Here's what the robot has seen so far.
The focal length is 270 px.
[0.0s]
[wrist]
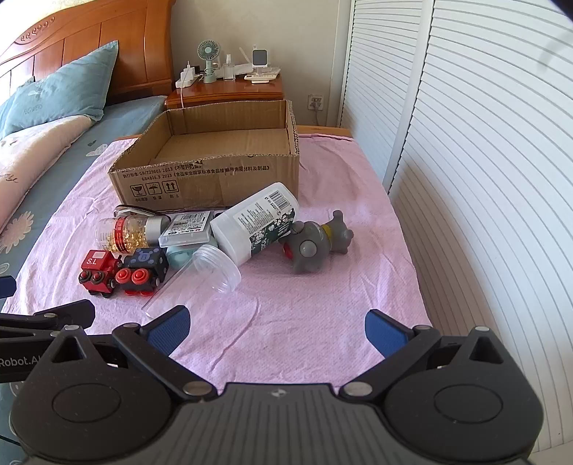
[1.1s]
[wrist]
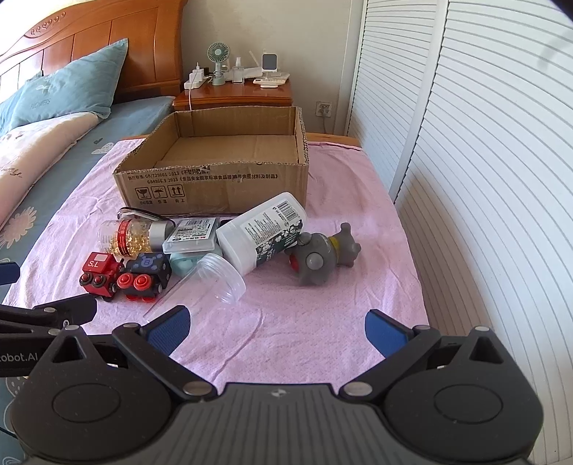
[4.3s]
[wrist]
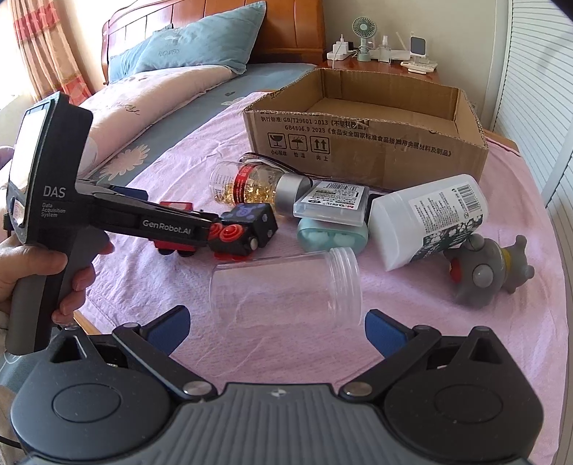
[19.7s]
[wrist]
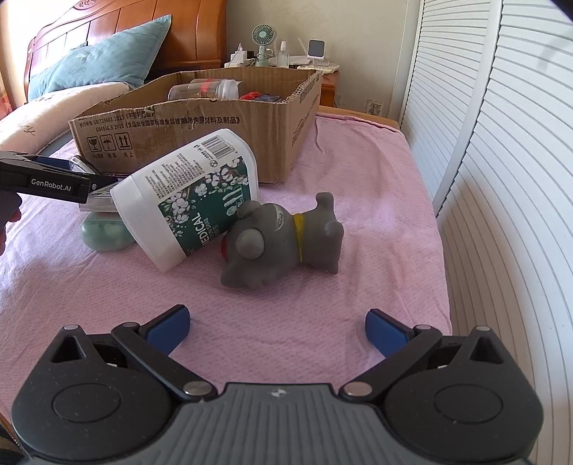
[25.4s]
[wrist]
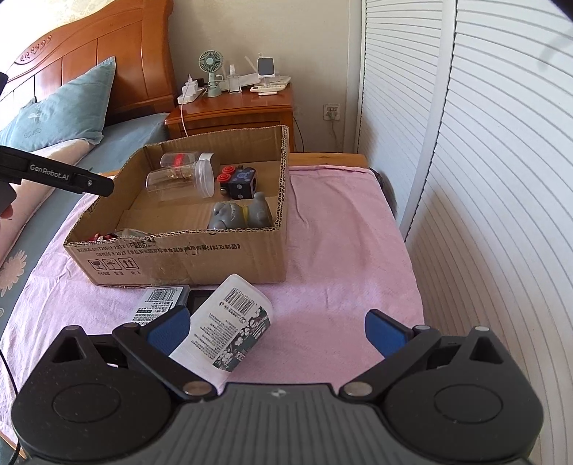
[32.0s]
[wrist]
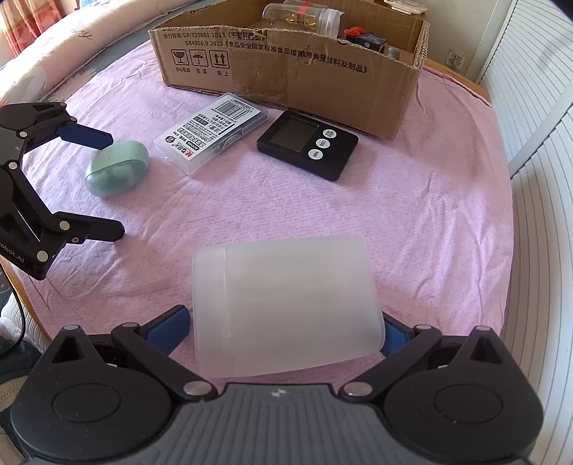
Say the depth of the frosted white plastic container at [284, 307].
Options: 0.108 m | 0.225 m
0.108 m
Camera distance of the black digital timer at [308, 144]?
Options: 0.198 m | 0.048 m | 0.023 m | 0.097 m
0.198 m
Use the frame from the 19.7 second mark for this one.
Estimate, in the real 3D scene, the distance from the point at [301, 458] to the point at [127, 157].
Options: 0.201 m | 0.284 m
0.284 m
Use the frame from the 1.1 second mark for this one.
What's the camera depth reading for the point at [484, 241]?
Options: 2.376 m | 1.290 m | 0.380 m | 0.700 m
0.380 m
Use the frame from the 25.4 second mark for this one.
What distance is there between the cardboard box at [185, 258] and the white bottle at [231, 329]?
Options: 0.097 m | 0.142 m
0.097 m
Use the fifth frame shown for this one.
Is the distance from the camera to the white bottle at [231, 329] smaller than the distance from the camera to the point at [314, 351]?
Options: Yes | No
Yes
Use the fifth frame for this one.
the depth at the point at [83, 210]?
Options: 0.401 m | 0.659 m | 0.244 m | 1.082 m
0.401 m
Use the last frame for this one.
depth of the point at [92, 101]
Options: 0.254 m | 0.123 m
0.254 m
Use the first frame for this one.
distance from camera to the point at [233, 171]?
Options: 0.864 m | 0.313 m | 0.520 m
0.313 m
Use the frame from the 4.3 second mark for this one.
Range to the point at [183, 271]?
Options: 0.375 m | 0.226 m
0.226 m
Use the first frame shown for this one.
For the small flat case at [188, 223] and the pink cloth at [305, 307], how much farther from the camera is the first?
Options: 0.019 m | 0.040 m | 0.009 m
0.040 m
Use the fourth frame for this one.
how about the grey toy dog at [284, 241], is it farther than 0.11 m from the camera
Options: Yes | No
Yes
